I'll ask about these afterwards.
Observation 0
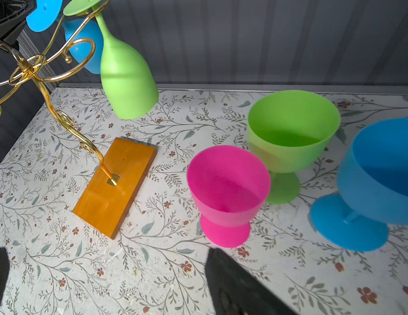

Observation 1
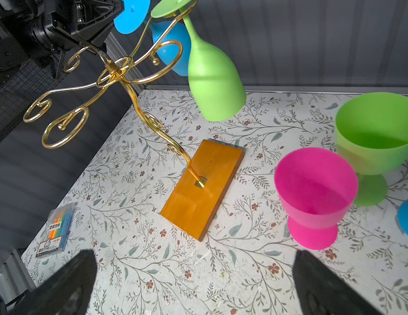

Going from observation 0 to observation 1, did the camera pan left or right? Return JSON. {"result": "left"}
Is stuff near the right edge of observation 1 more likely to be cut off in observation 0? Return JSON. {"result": "no"}
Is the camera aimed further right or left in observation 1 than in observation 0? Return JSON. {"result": "left"}
